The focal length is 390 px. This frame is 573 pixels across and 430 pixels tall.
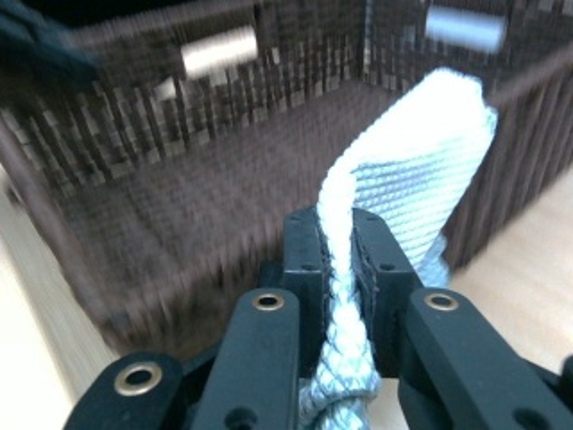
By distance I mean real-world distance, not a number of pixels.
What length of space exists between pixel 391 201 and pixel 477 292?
0.482 feet

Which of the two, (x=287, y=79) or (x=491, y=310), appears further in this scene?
(x=287, y=79)

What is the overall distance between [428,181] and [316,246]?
0.237ft

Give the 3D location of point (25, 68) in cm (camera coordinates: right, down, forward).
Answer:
(-17.3, -9.7, 26.2)

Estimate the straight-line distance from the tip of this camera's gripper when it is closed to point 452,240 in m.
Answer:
0.13

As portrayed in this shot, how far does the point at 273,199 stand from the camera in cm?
30.4

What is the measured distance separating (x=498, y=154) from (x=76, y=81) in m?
0.28

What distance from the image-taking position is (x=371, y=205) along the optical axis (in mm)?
130

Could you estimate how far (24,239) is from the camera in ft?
1.00

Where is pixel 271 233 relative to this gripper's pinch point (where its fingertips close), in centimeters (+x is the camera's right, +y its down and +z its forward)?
(-1.6, -0.1, 0.1)

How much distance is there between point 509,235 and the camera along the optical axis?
0.905 feet

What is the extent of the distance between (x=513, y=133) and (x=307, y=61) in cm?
25.7

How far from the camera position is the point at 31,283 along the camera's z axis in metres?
0.27

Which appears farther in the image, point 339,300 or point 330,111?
point 330,111

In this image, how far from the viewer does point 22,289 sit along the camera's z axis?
26.7 cm

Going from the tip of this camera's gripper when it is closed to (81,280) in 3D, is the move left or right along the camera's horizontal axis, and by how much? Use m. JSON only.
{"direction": "left", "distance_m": 0.070}

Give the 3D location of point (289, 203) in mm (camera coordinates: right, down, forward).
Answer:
(2, -9, 300)

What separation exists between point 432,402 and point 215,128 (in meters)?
0.34

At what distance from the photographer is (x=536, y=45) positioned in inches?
12.01

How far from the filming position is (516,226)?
28.2 centimetres

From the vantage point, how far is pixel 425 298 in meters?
0.07

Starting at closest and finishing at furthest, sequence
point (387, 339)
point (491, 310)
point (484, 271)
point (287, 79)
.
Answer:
point (387, 339)
point (491, 310)
point (484, 271)
point (287, 79)

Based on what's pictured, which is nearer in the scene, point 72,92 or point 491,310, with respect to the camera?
point 491,310

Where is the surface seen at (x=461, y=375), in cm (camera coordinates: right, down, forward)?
(2.4, 2.2, 5.3)

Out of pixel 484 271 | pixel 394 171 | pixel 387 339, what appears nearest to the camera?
pixel 387 339

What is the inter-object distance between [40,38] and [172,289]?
9.32 inches

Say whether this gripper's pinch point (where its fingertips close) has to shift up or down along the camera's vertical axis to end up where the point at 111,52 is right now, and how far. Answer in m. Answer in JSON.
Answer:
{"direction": "up", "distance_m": 0.128}
